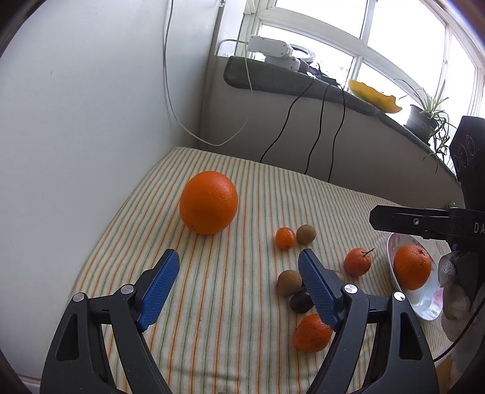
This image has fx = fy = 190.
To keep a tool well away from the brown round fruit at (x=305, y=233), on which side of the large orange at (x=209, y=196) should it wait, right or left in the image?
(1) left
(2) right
(1)
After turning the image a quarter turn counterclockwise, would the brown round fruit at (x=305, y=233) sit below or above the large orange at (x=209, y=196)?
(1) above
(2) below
(1)
